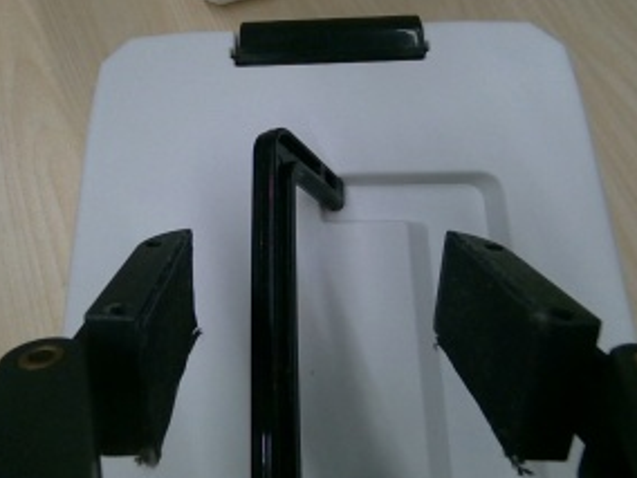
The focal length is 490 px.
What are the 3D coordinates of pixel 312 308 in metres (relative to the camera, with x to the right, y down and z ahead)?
(-0.002, 0.022, 0.152)

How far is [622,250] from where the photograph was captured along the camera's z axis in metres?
0.194

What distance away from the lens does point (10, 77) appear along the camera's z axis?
0.202 meters

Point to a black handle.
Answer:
(277, 297)

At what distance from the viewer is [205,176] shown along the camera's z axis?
0.163 m

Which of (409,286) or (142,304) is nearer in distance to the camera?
(142,304)

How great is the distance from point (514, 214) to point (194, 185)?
0.347ft

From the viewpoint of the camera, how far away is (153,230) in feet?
0.515

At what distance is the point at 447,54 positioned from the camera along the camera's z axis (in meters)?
0.179

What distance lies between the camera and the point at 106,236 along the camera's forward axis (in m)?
0.156

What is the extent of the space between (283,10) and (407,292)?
0.463 ft

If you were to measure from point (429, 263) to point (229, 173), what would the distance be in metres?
0.072

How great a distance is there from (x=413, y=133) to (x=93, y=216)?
0.371 ft

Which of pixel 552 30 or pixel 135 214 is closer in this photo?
pixel 135 214

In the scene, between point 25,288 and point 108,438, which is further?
point 25,288

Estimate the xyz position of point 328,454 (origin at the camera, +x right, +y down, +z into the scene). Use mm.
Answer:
(3, 62, 141)

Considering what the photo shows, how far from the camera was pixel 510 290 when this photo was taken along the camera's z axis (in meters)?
0.081

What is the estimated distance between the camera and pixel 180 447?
5.37 inches

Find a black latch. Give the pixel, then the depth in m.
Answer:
[330, 39], 0.177 m
